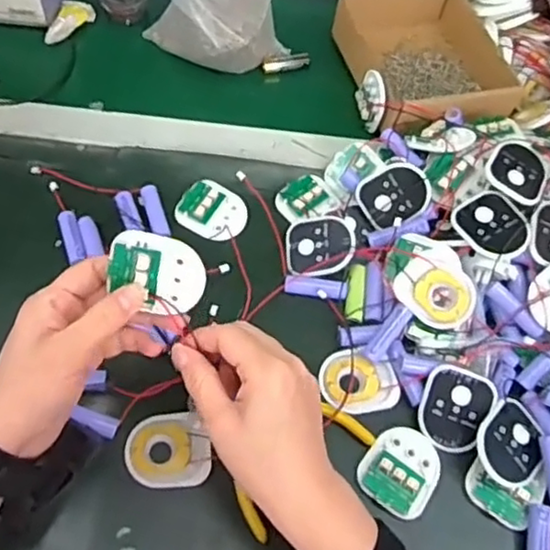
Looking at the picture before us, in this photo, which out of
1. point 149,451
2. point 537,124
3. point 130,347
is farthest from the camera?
point 537,124

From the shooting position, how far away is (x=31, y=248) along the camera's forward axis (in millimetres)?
526

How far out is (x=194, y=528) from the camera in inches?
17.49

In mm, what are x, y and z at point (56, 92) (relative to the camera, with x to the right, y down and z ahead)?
(-211, -176, 611)

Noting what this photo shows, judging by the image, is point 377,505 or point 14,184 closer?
point 377,505

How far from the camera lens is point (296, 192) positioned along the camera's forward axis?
0.566 meters

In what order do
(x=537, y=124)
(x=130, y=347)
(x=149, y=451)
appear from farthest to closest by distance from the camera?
(x=537, y=124) > (x=149, y=451) > (x=130, y=347)

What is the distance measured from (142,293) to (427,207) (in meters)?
0.261

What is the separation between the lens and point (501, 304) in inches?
19.84

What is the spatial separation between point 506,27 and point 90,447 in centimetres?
54.0

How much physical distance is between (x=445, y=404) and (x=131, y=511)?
0.229 metres

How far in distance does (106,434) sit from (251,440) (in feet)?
0.458

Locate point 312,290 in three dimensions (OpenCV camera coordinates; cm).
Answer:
(3.0, 1.1, 51.8)

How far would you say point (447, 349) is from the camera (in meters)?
0.500

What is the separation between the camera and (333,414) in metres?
0.477

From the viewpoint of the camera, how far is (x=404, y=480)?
1.509 feet

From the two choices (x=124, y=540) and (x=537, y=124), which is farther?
(x=537, y=124)

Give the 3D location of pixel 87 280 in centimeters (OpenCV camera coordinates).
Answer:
(-11.3, 0.3, 39.1)

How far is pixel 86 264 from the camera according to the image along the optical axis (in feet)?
1.288

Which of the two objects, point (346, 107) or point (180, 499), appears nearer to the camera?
point (180, 499)

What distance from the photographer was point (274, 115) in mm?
646

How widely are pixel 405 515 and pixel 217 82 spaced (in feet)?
1.426

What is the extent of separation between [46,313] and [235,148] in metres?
0.277
